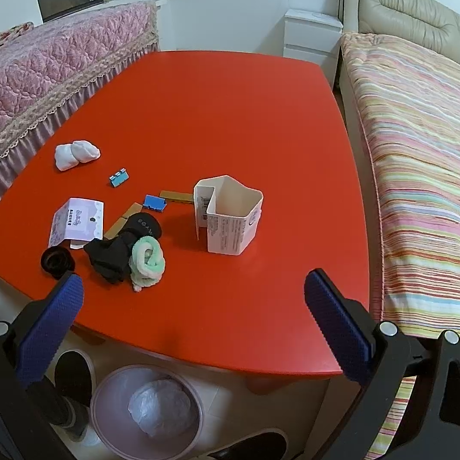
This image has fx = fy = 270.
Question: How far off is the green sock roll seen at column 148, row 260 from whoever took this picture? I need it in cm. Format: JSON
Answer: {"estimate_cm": 23.9}

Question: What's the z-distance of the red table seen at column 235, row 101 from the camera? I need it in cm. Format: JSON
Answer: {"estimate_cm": 47.5}

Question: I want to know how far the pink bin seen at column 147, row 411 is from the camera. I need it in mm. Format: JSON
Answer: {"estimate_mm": 474}

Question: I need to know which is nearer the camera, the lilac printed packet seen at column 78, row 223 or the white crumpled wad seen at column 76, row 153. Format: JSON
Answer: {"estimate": "lilac printed packet"}

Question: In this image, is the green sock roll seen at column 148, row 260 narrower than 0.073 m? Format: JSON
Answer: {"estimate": true}

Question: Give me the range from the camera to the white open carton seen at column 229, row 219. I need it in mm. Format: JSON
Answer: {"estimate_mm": 225}

